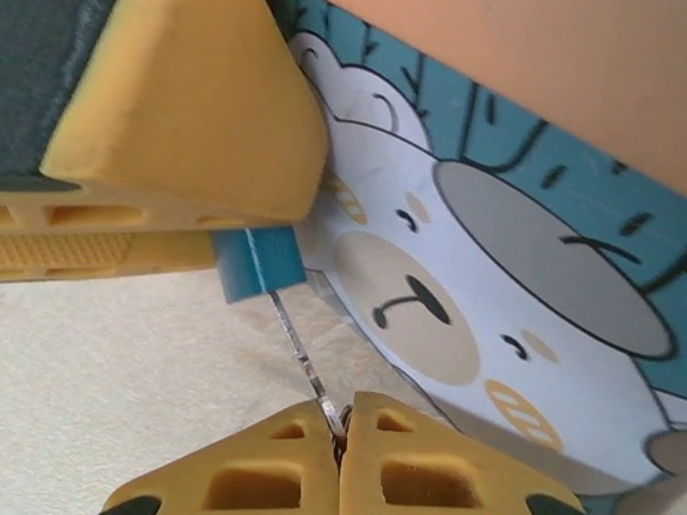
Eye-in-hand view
In this image, is the surface at <410, 514> over 6 inches away from the camera? Return a boolean. -> False
At which pixel can you see the beige table, and how far away, in inches? -> <17, 385>, 6.7 inches
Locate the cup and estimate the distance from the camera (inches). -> No cup in view.
Tell me how far it is between the surface at <288, 356> and the surface at <28, 339>. Use inches. Number only. -> 3.2
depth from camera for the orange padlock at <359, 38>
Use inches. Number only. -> No orange padlock in this image.
